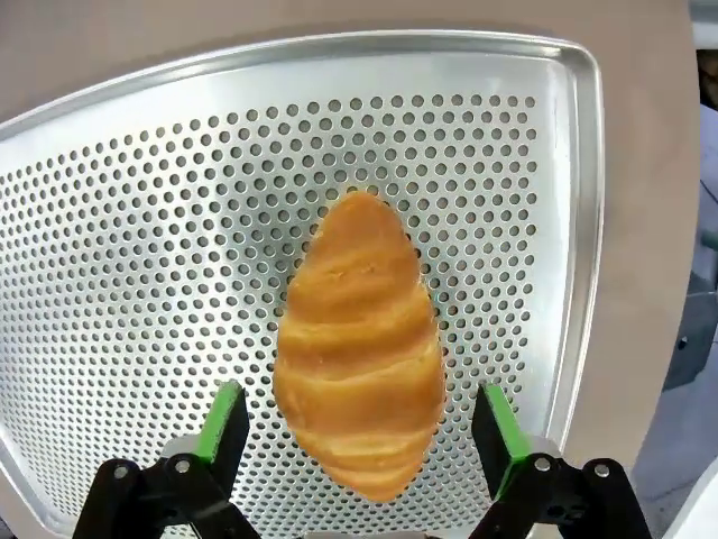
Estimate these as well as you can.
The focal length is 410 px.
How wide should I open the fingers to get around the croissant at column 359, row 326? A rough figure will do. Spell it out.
six centimetres
